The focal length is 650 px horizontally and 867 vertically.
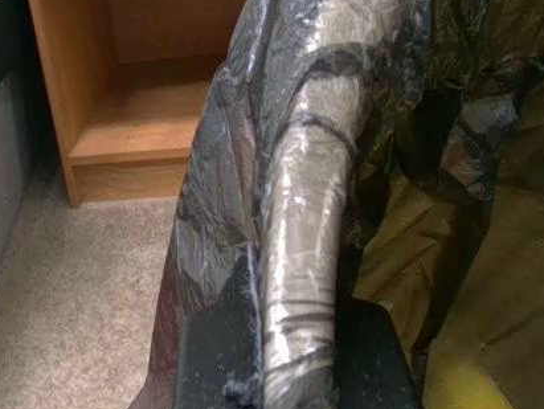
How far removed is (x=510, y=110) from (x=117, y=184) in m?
0.872

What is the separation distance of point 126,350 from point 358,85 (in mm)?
702

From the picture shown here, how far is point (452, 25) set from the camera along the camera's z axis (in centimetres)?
15.9

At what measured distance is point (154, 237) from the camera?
0.943 metres

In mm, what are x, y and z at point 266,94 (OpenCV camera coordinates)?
(-1, -17, 136)

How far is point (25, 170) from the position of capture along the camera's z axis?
1036 mm

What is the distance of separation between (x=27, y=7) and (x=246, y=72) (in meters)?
0.938

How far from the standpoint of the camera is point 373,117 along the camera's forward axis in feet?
0.432

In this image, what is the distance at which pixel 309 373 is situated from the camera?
102 mm

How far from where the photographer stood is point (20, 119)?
3.307 ft

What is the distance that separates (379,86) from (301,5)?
0.066 ft

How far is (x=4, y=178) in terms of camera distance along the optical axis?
93.7 centimetres

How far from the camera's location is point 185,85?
1130 mm

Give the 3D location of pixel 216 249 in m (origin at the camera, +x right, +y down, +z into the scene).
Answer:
(-0.014, 0.009, 0.159)

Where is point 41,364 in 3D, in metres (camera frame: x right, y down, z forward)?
(-0.285, 0.149, 0.768)

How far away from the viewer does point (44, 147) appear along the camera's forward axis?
1.131 meters
